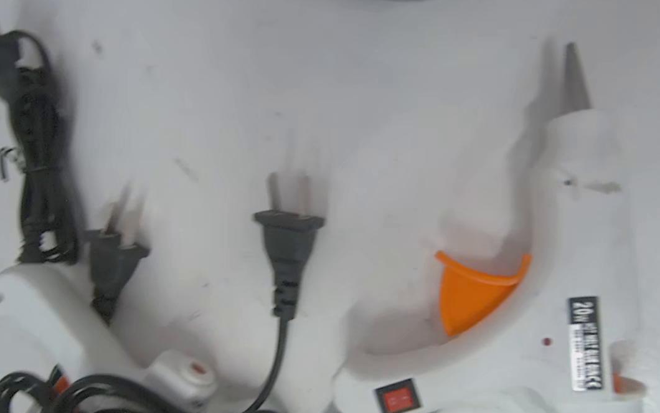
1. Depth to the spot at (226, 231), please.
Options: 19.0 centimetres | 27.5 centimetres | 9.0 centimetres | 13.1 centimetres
19.0 centimetres
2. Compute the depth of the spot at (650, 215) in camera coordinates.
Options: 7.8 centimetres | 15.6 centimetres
15.6 centimetres
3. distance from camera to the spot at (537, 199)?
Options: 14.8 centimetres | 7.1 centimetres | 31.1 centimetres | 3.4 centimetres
14.8 centimetres
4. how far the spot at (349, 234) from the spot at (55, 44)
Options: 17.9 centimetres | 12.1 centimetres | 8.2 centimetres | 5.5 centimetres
17.9 centimetres
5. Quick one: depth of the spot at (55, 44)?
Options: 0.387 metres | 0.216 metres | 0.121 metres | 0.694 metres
0.216 metres
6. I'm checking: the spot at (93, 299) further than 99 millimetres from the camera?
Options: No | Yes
Yes
